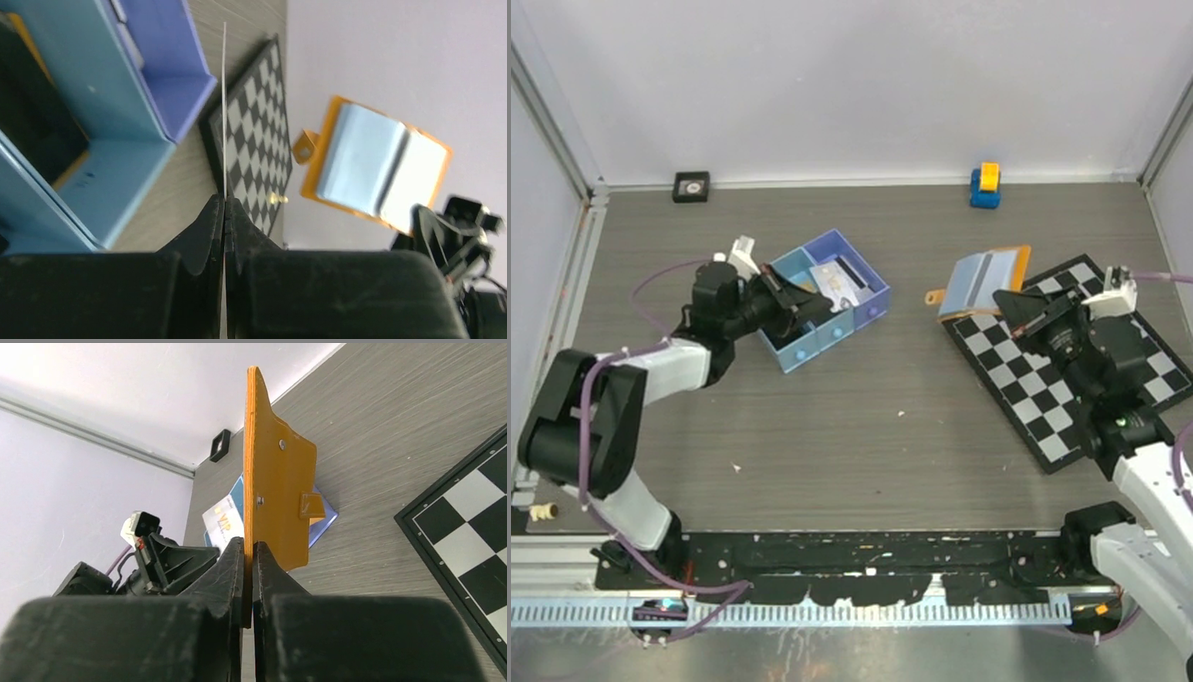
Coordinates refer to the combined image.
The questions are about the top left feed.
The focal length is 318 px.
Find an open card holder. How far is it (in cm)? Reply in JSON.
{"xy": [376, 162], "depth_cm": 30.5}
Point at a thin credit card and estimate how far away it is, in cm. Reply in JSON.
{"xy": [224, 96], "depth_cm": 39.3}
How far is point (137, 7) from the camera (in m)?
0.218
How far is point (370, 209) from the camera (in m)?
0.306
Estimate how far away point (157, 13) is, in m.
0.217
